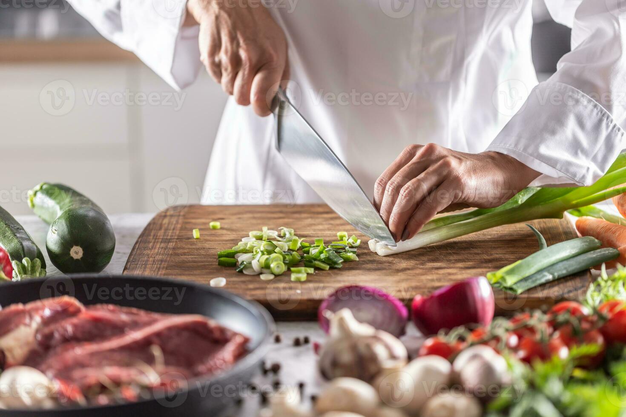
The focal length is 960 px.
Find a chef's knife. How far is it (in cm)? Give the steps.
Pixel: (325, 171)
Edge pixels: (274, 104), (390, 245)
Size in pixels = √((390 − 274)² + (245 − 104)²) = 183 px
Physical size ≈ 17.3 cm
Depth = focal length × physical size / size in pixels = 960 × 17.3 / 183 = 90.8 cm
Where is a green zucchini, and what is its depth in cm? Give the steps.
Pixel: (73, 229)
Edge pixels: (41, 183), (102, 269)
Size in pixels = √((102 − 41)² + (269 − 183)²) = 105 px
Physical size ≈ 9.3 cm
Depth = focal length × physical size / size in pixels = 960 × 9.3 / 105 = 85.0 cm
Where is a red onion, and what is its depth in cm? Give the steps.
Pixel: (367, 308)
Edge pixels: (322, 301), (408, 315)
Size in pixels = √((408 − 322)² + (315 − 301)²) = 87 px
Physical size ≈ 6.3 cm
Depth = focal length × physical size / size in pixels = 960 × 6.3 / 87 = 69.5 cm
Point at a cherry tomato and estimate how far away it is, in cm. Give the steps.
Pixel: (540, 349)
Edge pixels: (516, 350), (569, 349)
Size in pixels = √((569 − 516)² + (350 − 349)²) = 53 px
Physical size ≈ 3.4 cm
Depth = focal length × physical size / size in pixels = 960 × 3.4 / 53 = 61.6 cm
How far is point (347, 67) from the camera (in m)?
1.040
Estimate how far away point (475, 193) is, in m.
0.869
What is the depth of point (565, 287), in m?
0.795
